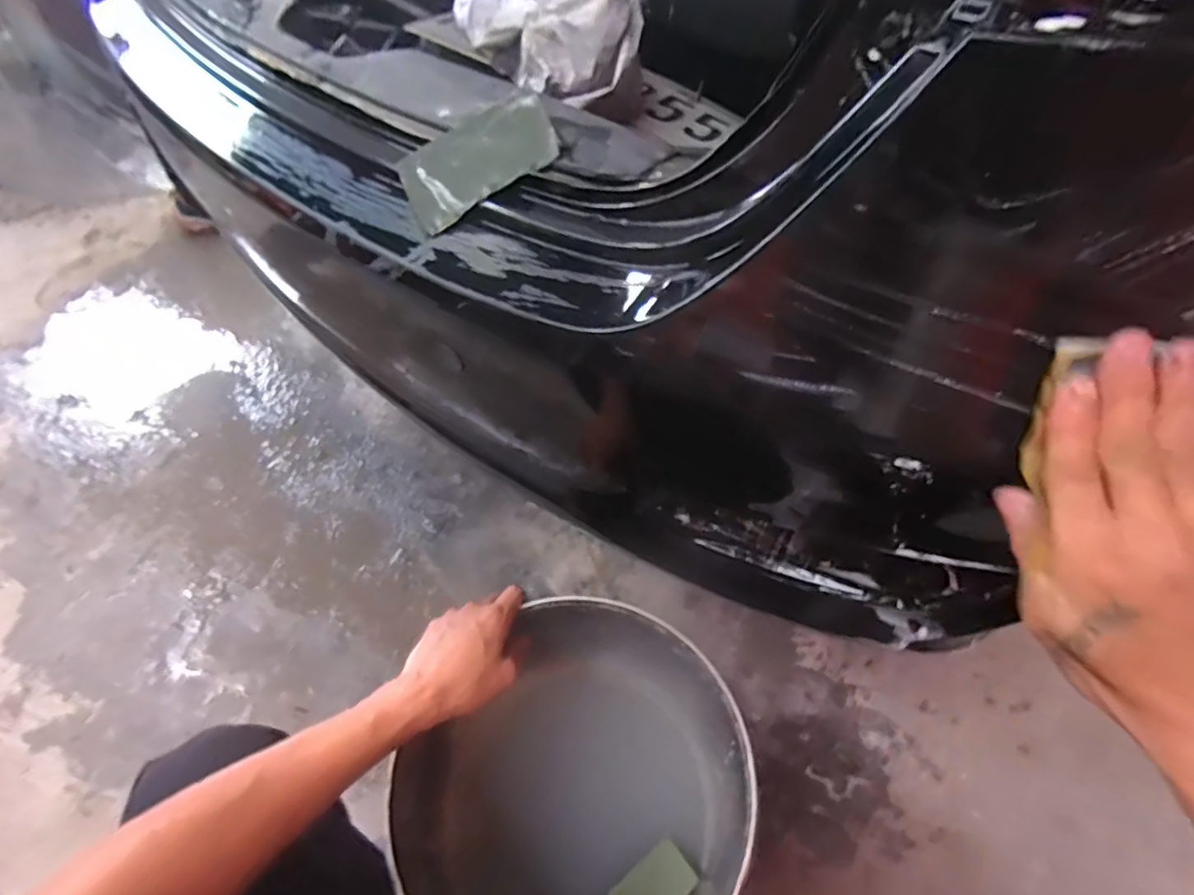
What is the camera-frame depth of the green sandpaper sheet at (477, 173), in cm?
41.6
